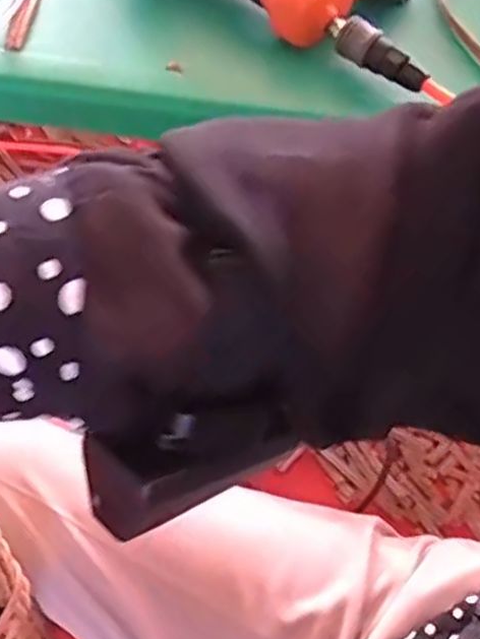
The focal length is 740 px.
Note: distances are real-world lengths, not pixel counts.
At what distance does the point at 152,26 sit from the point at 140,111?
9.2cm

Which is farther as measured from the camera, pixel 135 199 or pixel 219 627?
pixel 219 627

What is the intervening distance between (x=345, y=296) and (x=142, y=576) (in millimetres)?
259

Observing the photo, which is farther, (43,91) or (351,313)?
(43,91)

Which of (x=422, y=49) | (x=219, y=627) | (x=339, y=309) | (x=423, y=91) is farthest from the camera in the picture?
(x=422, y=49)

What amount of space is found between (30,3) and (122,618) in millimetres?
455

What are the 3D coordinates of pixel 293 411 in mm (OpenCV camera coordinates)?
(17, 29, 232)

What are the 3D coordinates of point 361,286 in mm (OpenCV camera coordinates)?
(34, -9, 209)

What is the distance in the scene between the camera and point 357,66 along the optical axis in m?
0.553

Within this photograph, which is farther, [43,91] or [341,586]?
[43,91]

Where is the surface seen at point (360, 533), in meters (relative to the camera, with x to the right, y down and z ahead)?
(0.074, 0.133, 0.463)

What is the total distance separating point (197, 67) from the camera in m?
0.599

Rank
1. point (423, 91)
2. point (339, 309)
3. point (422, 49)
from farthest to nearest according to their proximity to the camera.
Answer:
1. point (422, 49)
2. point (423, 91)
3. point (339, 309)

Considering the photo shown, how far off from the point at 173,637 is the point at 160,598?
2.2 centimetres

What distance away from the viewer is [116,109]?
0.563 m

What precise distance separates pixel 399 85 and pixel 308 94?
7.1 cm

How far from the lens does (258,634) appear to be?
402 mm

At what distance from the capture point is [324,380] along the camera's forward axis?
0.231 m

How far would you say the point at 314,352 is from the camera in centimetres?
22.0

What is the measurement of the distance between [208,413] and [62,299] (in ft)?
0.205

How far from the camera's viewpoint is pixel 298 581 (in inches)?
16.32

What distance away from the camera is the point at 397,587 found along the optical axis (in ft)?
1.369

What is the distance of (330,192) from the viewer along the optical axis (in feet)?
0.665
